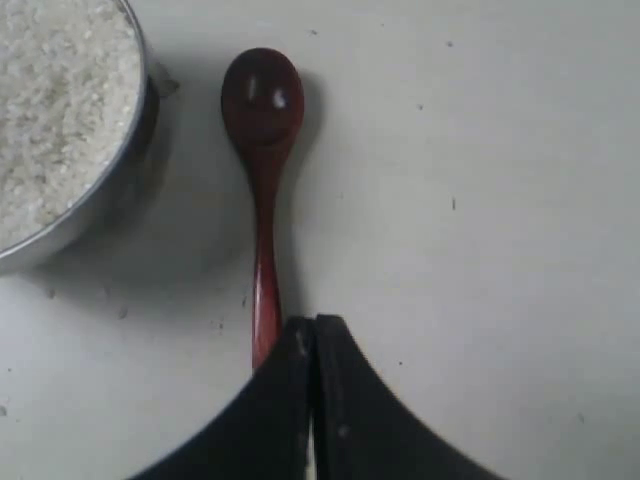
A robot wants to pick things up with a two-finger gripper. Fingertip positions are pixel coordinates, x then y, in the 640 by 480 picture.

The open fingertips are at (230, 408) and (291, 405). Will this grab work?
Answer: No

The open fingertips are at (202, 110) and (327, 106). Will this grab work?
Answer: Yes

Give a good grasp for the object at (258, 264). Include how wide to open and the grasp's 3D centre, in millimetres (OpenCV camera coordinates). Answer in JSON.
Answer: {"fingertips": [[214, 136], [320, 117]], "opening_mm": 53, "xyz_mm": [-25, -46, 243]}

